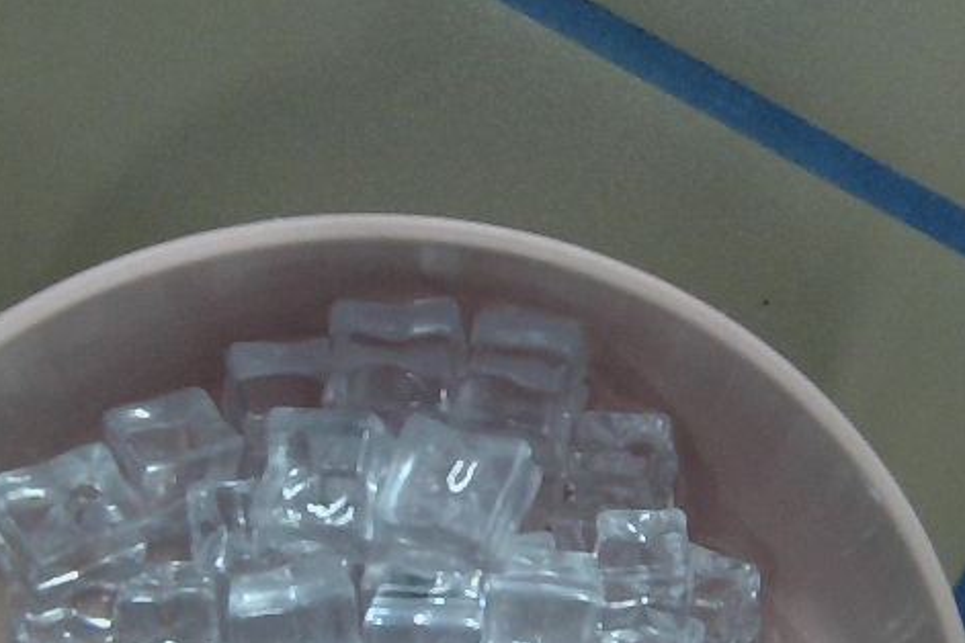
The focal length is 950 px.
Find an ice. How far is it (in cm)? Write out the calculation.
Pixel: (66, 517)
Opposite edges: (44, 461), (81, 573)
Size in pixels = √((81 − 44)² + (573 − 461)²) = 118 px
Real size ≈ 2.3 cm
Distance from the camera = focal length × real size / size in pixels = 950 × 2.3 / 118 = 18.5 cm
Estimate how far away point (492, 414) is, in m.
0.177
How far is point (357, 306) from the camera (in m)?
0.175
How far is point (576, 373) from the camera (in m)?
0.179
